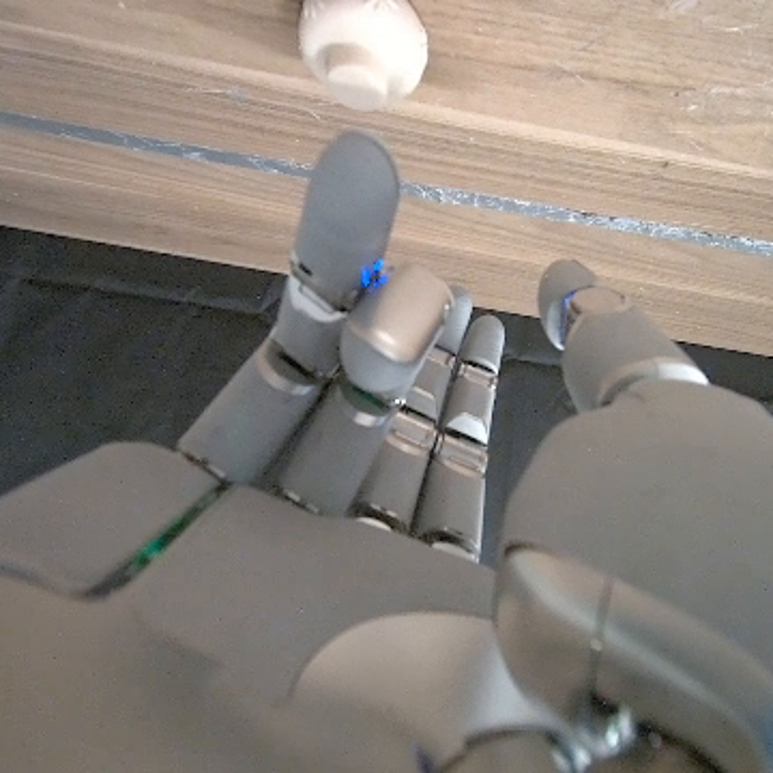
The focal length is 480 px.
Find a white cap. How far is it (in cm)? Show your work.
Location: (361, 35)
Opposite edges: (303, 55), (426, 55)
Size in pixels = 426 − 303 = 123 px
Actual size ≈ 4.7 cm
Depth = focal length × actual size / size in pixels = 480 × 4.7 / 123 = 18.3 cm
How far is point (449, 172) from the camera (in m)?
0.288
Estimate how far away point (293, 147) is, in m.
0.287
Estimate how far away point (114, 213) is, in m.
0.444
